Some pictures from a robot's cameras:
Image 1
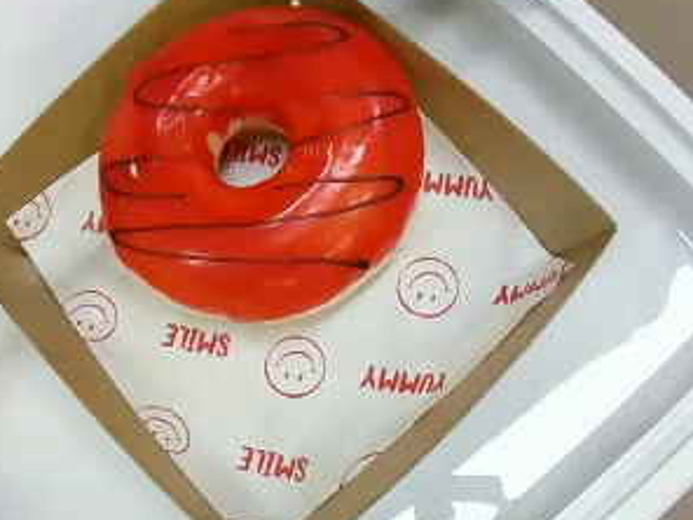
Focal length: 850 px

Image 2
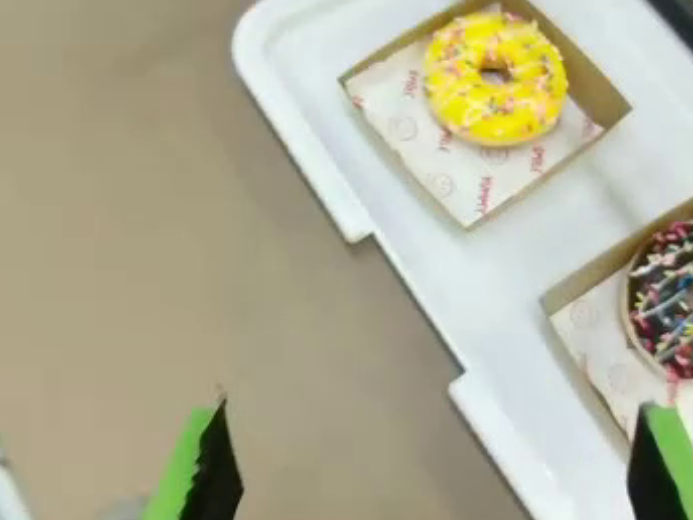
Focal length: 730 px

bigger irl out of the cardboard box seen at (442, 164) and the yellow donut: the cardboard box
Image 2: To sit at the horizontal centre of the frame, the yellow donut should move left.
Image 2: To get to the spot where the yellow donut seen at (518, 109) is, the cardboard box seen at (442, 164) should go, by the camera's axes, 5 centimetres right, 3 centimetres up and 2 centimetres back.
